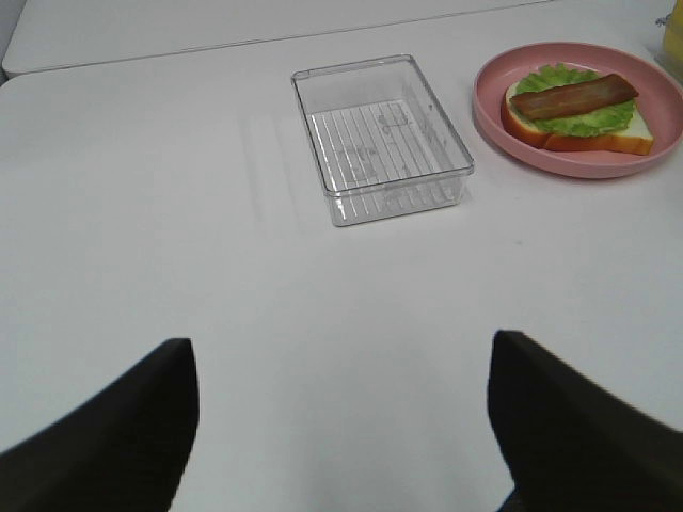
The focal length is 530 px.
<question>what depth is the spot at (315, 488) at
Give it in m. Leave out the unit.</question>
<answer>0.334</answer>
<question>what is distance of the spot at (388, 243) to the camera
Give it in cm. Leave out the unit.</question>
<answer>46.4</answer>
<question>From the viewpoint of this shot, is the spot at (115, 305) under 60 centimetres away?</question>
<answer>Yes</answer>
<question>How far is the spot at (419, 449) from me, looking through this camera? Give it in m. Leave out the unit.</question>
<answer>0.348</answer>
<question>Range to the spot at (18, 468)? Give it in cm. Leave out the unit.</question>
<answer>7.0</answer>
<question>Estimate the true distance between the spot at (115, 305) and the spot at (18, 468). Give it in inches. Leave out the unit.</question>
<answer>15.2</answer>
